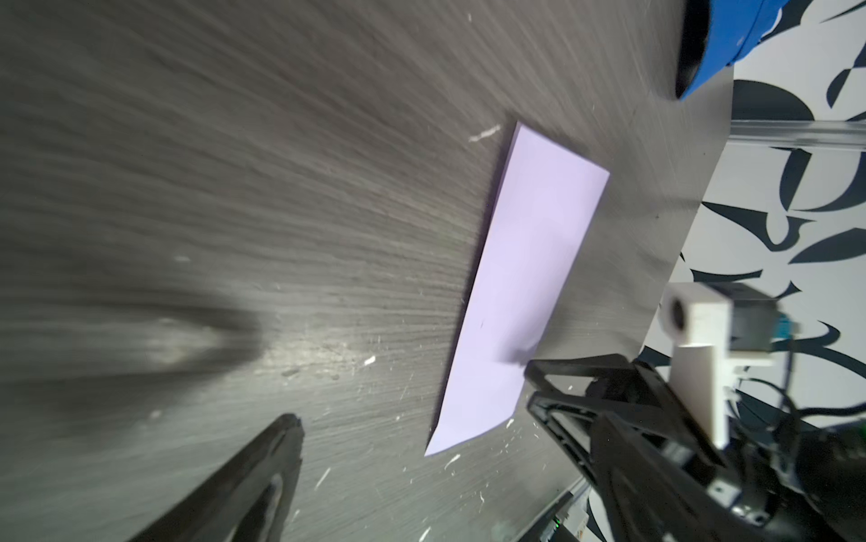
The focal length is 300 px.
- Which side of the frame should the blue cap at (x=726, y=27) be slid toward to align with the gripper?
- Left.
- Does the gripper move away from the paper at (x=551, y=187) when it travels right? Return a boolean.
- False
- To head to the blue cap at (x=726, y=27), should the paper at (x=551, y=187) move down or up in the image?
- Up.
